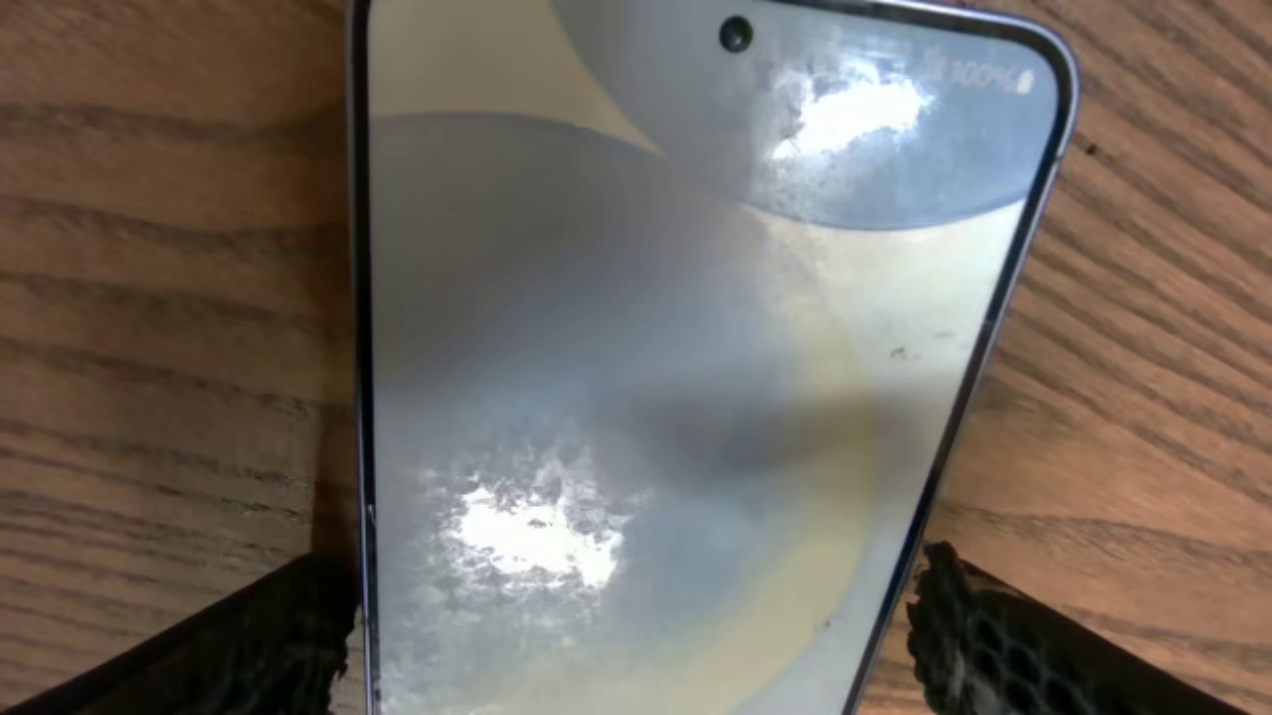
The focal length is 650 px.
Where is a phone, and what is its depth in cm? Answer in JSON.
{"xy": [700, 197], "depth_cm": 7.0}
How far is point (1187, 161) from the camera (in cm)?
8.2
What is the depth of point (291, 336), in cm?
8.3
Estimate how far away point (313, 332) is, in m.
0.083
